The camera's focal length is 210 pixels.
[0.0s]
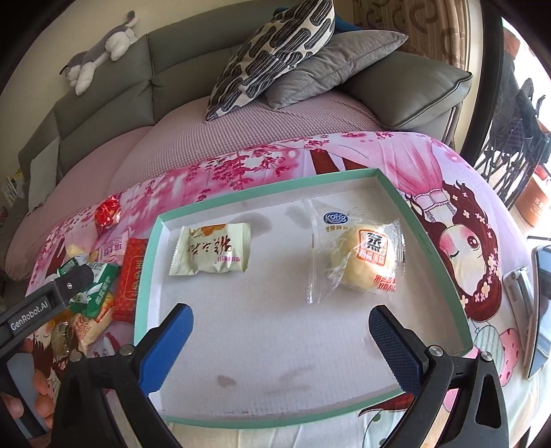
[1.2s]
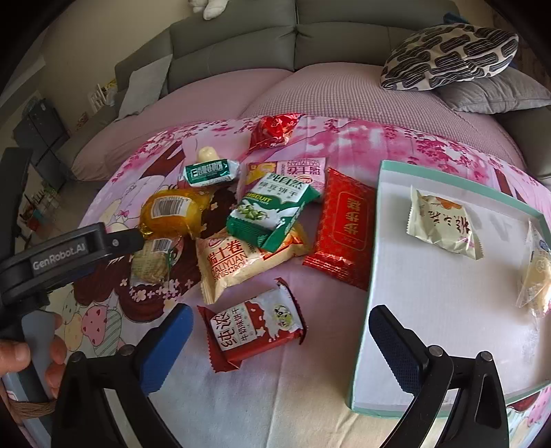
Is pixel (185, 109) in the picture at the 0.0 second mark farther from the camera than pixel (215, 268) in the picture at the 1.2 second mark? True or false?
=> True
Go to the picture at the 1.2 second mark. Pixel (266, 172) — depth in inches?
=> 8.4 inches
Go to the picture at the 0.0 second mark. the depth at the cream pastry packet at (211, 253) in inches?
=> 8.1 inches
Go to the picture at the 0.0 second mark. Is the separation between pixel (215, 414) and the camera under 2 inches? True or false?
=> False
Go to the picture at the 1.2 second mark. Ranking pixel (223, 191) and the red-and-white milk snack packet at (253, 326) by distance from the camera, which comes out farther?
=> Pixel (223, 191)
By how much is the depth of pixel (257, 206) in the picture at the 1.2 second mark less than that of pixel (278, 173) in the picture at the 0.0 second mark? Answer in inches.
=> 5.3 inches
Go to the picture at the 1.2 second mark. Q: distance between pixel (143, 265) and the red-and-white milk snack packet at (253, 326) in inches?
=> 5.9 inches
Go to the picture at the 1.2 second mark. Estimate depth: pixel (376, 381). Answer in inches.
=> 4.8 inches
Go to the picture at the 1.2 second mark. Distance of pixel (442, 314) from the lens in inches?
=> 5.2 inches
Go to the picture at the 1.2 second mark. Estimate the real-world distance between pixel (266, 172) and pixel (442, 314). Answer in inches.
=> 8.6 inches
